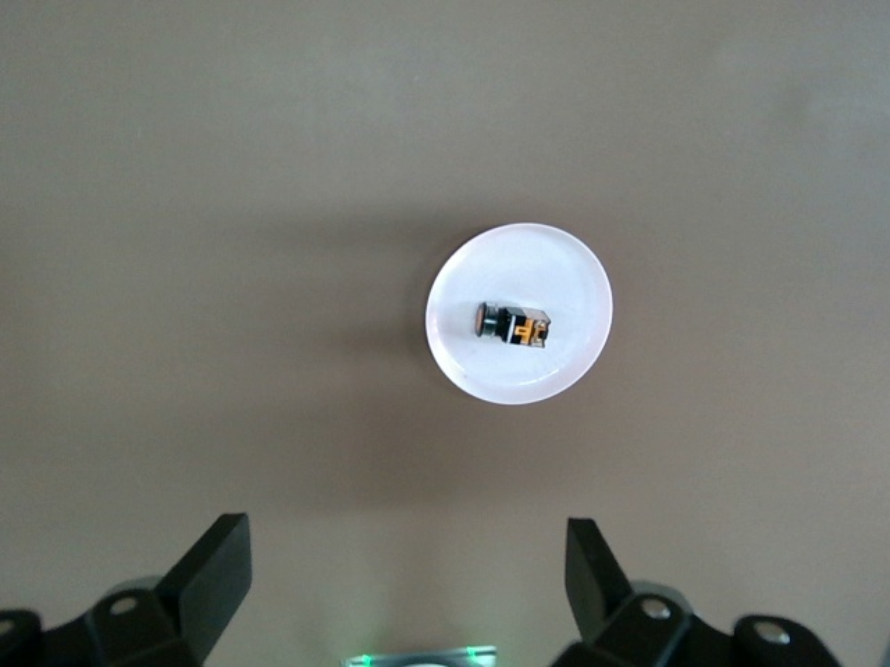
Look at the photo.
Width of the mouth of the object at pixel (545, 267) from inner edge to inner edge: 17.2 cm
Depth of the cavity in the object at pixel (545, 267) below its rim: 1.1 cm
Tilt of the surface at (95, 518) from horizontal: 0 deg
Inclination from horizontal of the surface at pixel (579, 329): 10 deg
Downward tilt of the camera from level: 71 deg
